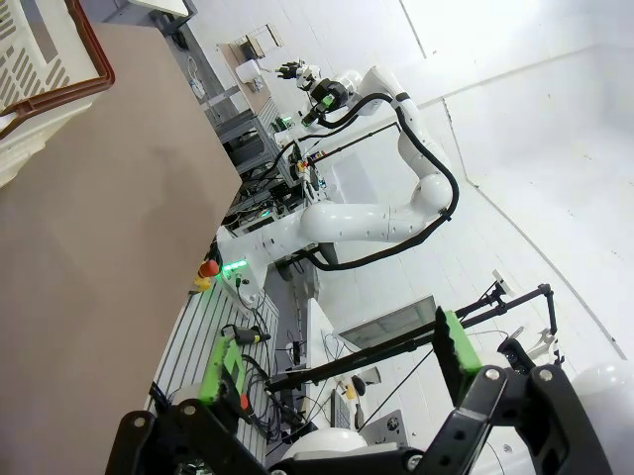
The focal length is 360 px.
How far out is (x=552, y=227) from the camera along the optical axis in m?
3.24

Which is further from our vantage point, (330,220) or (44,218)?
(330,220)

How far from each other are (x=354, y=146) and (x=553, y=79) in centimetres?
296.2

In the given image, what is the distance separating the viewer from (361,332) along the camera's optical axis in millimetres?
1236

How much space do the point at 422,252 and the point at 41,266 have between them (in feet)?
13.26

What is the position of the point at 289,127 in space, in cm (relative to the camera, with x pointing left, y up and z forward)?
(23.7, 96.3, 285.0)

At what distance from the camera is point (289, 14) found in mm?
3552

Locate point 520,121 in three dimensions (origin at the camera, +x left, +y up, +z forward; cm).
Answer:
(-273.3, 165.8, 411.9)

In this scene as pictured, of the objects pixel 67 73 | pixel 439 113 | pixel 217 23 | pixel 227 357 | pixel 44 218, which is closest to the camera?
pixel 227 357

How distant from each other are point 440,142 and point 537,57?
1.84m

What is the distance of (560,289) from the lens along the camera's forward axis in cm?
270.3

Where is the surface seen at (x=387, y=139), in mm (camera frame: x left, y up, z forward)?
(-836, 1262, 4143)

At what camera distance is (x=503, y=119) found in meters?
4.13

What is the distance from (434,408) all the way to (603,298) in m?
1.76

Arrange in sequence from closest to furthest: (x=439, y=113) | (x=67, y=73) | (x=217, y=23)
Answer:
(x=67, y=73) < (x=217, y=23) < (x=439, y=113)

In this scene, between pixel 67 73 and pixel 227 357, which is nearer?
pixel 227 357

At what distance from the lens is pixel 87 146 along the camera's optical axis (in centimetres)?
49.3

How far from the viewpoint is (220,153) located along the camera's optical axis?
106.4cm

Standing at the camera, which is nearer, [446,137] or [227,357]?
[227,357]

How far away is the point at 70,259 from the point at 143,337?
15.9 cm

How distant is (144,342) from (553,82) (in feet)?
17.33

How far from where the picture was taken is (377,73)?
1.02m

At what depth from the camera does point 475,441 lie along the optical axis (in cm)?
7.0
